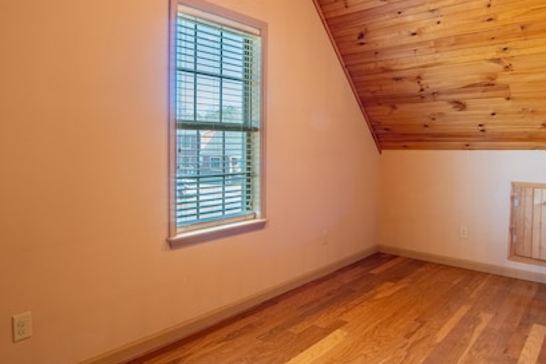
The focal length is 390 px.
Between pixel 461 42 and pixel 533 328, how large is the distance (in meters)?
2.13

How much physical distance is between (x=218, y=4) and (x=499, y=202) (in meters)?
3.19

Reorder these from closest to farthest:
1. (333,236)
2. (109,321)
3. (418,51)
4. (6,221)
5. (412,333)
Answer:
(6,221) < (109,321) < (412,333) < (418,51) < (333,236)

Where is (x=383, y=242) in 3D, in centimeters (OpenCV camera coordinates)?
(128, 69, 465)

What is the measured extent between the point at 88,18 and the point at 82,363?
181cm

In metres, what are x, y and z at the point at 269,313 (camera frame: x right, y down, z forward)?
(-0.03, 0.95, 2.94)

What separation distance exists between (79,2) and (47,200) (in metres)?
1.01

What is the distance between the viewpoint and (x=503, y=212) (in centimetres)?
384

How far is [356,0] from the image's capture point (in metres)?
3.21

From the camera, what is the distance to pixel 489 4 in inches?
108

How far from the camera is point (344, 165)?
3979mm

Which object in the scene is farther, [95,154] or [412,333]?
[412,333]

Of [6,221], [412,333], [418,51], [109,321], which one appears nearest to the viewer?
[6,221]

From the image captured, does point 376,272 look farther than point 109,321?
Yes

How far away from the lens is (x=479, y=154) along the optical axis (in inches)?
154

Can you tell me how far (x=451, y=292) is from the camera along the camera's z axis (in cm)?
342

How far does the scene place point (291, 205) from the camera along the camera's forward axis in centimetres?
333

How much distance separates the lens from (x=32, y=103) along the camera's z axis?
5.92 ft

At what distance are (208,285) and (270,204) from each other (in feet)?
2.61

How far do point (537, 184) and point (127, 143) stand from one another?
3.55m

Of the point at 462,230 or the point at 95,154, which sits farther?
the point at 462,230

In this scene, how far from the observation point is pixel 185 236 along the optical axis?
8.18ft

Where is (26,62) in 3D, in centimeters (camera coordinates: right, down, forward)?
(-116, -56, 177)
